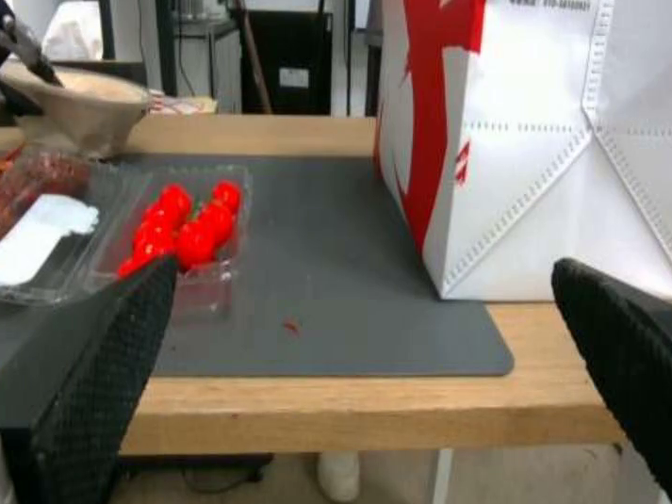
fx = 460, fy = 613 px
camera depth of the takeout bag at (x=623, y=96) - 0.31 meters
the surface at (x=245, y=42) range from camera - 2.68 meters
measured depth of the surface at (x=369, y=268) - 0.37 meters
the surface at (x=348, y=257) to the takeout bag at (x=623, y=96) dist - 0.21 meters
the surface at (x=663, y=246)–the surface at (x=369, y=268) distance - 0.22 meters
